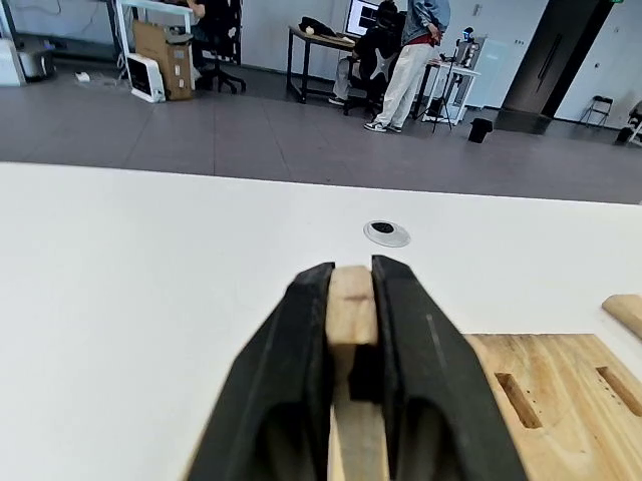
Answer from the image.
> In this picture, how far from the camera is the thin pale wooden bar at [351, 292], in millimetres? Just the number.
77
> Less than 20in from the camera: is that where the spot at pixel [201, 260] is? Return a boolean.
True
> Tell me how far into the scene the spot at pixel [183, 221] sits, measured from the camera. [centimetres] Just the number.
33.7
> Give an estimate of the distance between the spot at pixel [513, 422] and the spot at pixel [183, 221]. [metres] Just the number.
0.346
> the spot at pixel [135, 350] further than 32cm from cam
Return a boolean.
False
